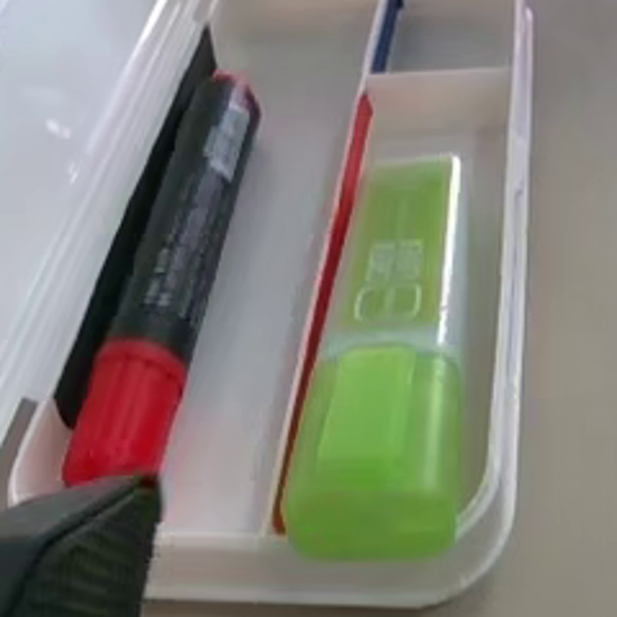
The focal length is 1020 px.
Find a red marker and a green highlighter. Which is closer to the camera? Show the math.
Red marker: pixel (140, 376), depth ≈ 19.0 cm
Green highlighter: pixel (374, 484), depth ≈ 15.7 cm
Depths: 15.7 < 19.0
Closer to the camera: green highlighter
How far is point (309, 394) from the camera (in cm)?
17.4
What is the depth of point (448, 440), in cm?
16.7
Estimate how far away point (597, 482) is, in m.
0.185
